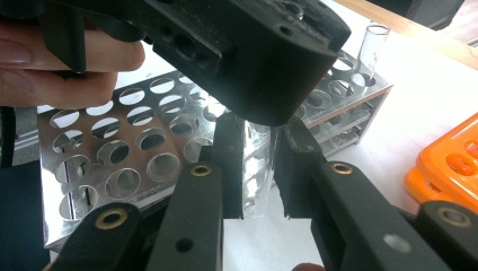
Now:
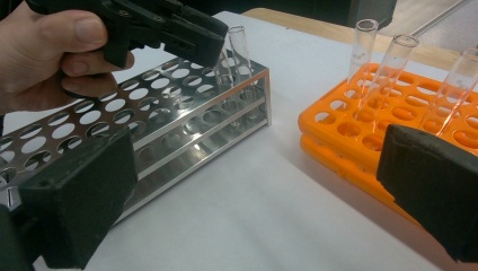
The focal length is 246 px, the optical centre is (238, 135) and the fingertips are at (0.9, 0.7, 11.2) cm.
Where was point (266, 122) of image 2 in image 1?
[356, 140]
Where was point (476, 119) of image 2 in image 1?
out of view
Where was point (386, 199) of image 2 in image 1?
out of view
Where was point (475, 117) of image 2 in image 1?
out of view
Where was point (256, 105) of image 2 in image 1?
[358, 122]
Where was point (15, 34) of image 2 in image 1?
out of view
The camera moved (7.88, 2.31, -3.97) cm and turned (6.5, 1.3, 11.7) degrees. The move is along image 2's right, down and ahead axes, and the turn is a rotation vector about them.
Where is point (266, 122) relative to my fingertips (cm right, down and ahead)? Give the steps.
In image 1: (356, 140)
Lens distortion: small
Without the rotation = (356, 140) rotated by (-6.5, -1.3, -11.7) degrees = (351, 144)
Disparity in x = 351 - 266 = 85 px
Pixels from centre = 351 - 238 = 113 px
Depth = (focal length × move right - pixels from centre × move ahead) / disparity = (246 × 7.88 - 113 × (-3.97)) / 85 = (1938.48 - (-448.61)) / 85 = 2387.09 / 85 = 28.1 cm
Right of the camera = (x - centre x) × depth / focal length = (266 - 238) × 28.1 / 246 = 3.2 cm
Down from the camera = (y - centre y) × depth / focal length = (122 - 135) × 28.1 / 246 = -1.5 cm
Offset = (right, down, depth) - fingertips = (3.2, -1.5, 28.1) - (0.9, 0.7, 11.2) = (2.3, -2.2, 16.9) cm
Between the fingers? no
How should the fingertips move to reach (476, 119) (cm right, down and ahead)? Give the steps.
In image 1: out of view, so can't triangulate
Estimated depth ≈ 19.2 cm
Right of the camera = (x - centre x) × depth / focal length = (476 - 238) × 19.2 / 246 = 18.6 cm
Down from the camera = (y - centre y) × depth / focal length = (119 - 135) × 19.2 / 246 = -1.2 cm
Offset = (right, down, depth) - fingertips = (18.6, -1.2, 19.2) - (0.9, 0.7, 11.2) = (17.7, -1.9, 8.0) cm
Between the fingers? no
